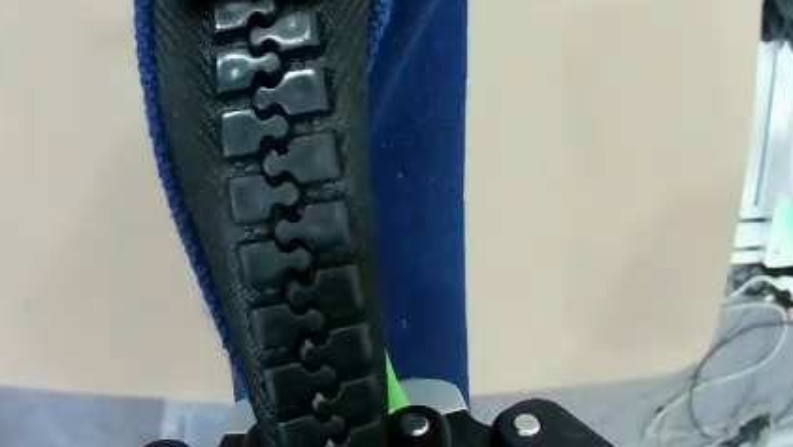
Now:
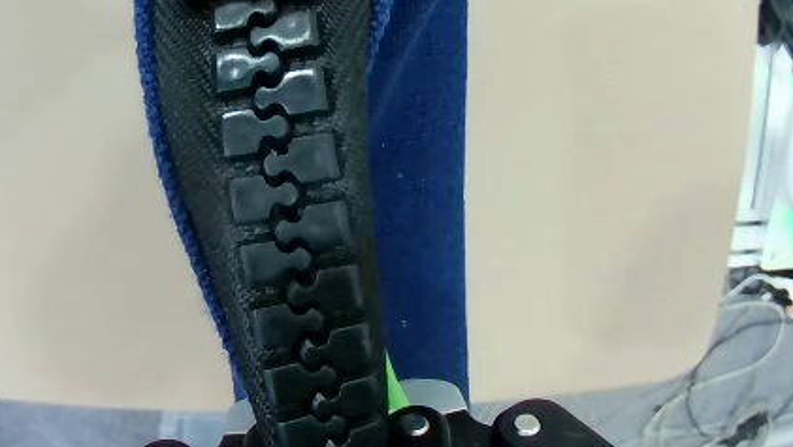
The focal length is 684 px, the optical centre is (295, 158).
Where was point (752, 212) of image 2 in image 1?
[755, 209]
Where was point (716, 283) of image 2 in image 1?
[719, 284]
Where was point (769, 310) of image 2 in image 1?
[772, 311]
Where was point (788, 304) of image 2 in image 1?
[790, 306]
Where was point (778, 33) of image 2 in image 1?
[782, 29]
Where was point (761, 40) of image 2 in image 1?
[765, 37]
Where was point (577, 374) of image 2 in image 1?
[577, 372]
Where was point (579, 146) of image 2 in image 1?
[581, 139]
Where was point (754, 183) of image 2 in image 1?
[757, 180]
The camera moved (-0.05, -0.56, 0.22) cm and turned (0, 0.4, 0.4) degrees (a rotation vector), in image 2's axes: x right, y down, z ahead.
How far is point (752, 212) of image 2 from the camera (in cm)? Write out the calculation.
In image 1: (755, 209)
Lens distortion: too large to triangulate
Depth ≈ 57.3 cm
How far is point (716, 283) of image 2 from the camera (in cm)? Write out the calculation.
In image 1: (719, 284)
Lens distortion: too large to triangulate
Depth ≈ 43.4 cm
